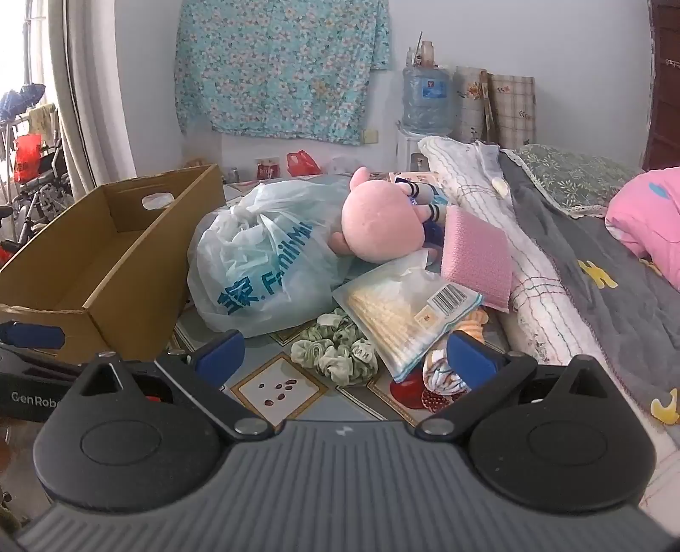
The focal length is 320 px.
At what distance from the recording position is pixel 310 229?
34.9 centimetres

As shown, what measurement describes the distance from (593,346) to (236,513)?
1.052ft

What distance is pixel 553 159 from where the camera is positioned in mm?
585

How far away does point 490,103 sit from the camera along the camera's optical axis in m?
1.564

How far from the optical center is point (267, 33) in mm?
1501

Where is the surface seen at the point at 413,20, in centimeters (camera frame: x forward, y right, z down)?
(139.8, 38.4, -137.8)

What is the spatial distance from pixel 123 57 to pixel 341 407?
1855 mm

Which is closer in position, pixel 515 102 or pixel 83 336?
pixel 83 336

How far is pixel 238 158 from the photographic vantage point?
76.67 inches

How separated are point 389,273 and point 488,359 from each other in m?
0.230

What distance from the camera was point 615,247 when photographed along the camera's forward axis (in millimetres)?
387

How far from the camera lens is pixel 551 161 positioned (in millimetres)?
577

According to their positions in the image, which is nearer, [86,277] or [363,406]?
[363,406]

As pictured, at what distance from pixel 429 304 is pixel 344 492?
0.240m

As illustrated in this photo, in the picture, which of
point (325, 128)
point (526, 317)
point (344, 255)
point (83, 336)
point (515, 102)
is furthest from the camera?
point (325, 128)

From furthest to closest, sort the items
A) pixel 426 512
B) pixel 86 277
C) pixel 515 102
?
pixel 515 102
pixel 86 277
pixel 426 512

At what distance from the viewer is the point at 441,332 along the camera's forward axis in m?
0.262

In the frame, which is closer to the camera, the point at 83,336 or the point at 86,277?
the point at 83,336

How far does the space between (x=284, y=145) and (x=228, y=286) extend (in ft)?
5.869

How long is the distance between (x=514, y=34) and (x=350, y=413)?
2.111m

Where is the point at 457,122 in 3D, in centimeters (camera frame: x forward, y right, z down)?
(164.7, 64.6, -80.8)

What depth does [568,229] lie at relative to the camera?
0.426m

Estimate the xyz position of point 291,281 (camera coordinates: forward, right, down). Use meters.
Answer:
(0.309, -0.053, 0.019)
